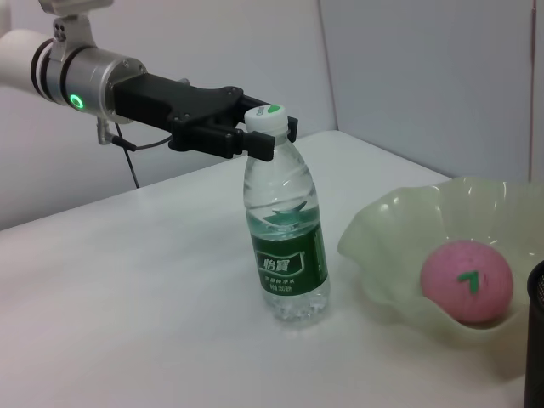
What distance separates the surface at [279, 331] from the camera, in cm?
44.1 cm
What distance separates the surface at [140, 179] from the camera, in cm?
85.4 cm
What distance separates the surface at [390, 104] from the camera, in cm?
72.6 cm
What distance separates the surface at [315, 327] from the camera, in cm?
43.7 cm
